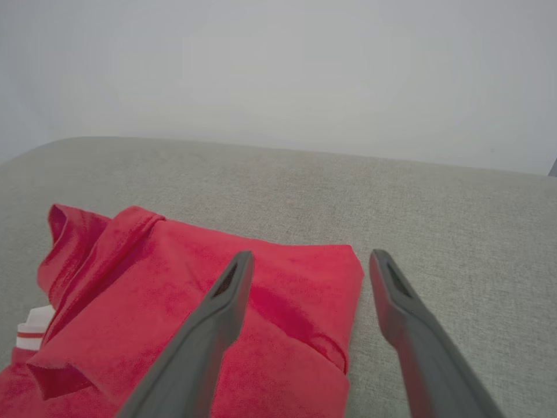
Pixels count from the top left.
[INFO] the garment at column 177, row 301 z distance from camera: 153 millimetres
[INFO] depth at point column 55, row 223: 176 millimetres
[INFO] point column 116, row 306-point column 292, row 212 closer to camera: point column 116, row 306
[INFO] range point column 1, row 227 to the garment at column 177, row 301: 348 millimetres
[INFO] point column 297, row 205 observed depth: 299 millimetres
[INFO] range to point column 303, row 255: 196 millimetres
